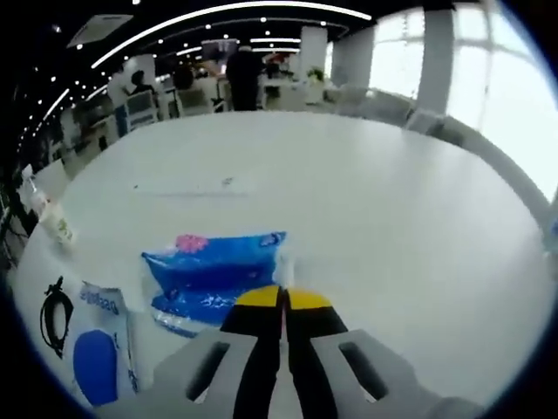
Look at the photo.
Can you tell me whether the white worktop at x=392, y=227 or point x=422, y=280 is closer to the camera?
Point x=422, y=280
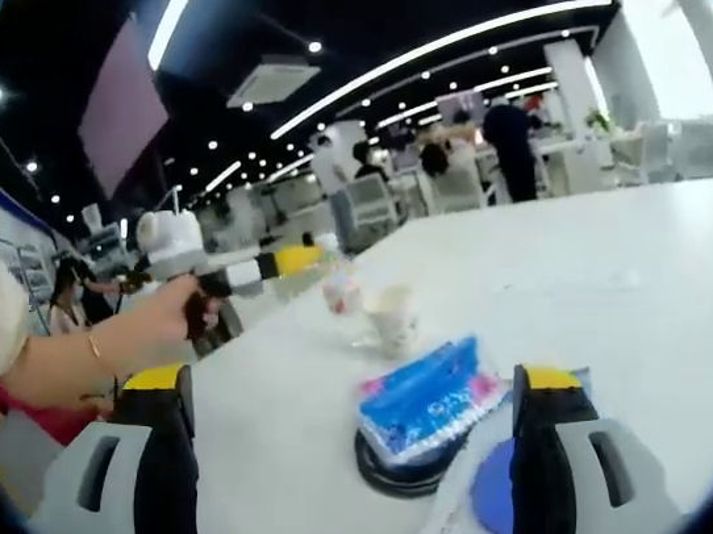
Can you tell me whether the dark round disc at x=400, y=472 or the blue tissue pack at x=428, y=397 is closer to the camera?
The dark round disc
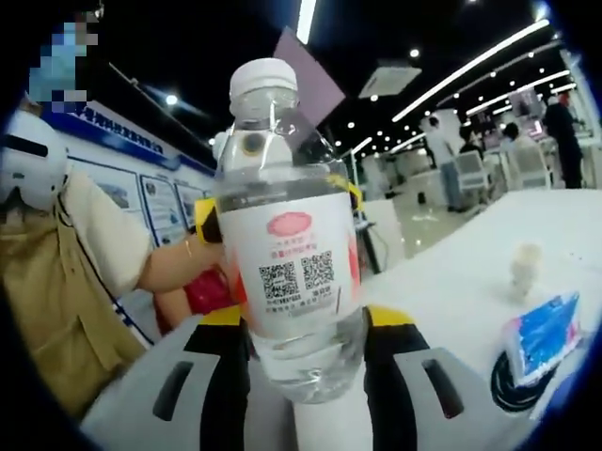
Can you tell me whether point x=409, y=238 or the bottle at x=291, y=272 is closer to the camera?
The bottle at x=291, y=272
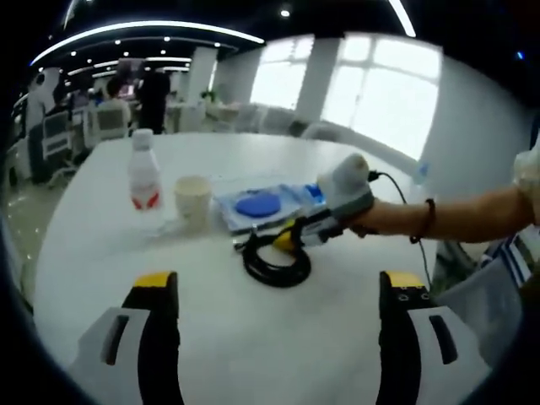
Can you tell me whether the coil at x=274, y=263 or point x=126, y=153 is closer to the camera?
The coil at x=274, y=263
